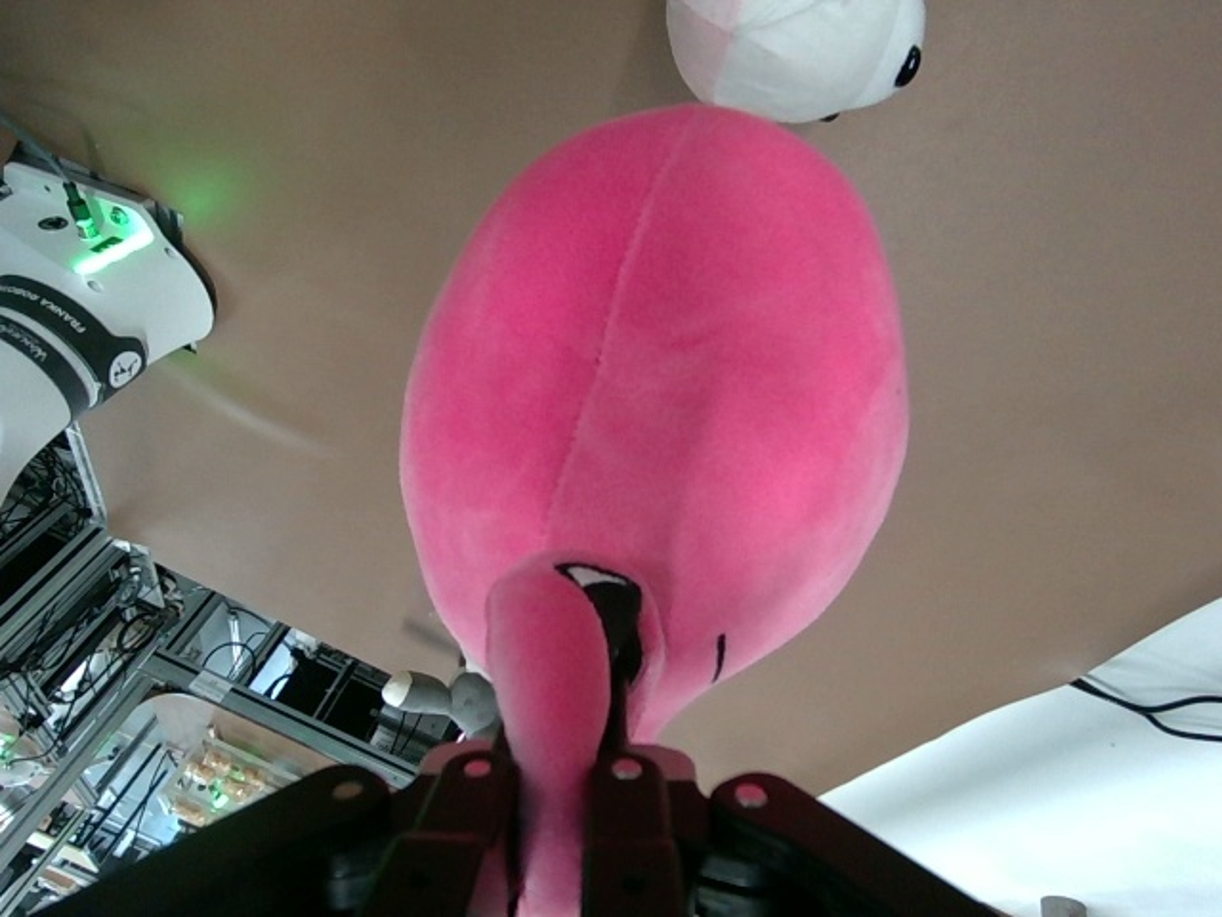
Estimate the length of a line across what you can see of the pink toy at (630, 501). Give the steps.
True span ≈ 12.2 cm
Edge pixels: (424, 333), (794, 635)
Span in pixels = √((794 − 424)² + (635 − 333)²) = 478 px
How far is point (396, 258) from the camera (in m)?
0.628
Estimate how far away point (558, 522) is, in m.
0.165
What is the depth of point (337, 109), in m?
0.548
